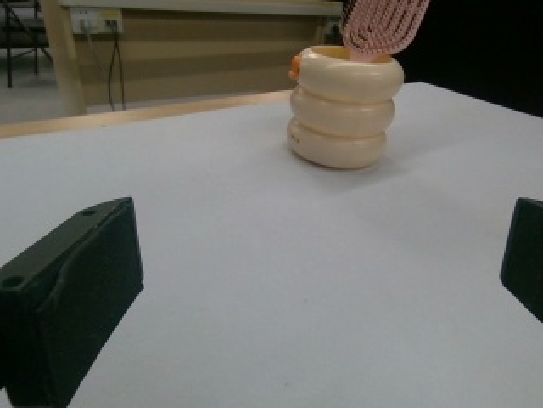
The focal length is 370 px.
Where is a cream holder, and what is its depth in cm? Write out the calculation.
Location: (343, 104)
Edges: (328, 166), (350, 61)
Span in pixels = √((350 − 328)² + (166 − 61)²) = 107 px
True span ≈ 9.5 cm
Distance from the camera = focal length × true span ÷ span in pixels = 370 × 9.5 ÷ 107 = 32.9 cm
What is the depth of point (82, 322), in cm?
6.8
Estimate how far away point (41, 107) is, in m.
2.341
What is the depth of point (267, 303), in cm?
21.0
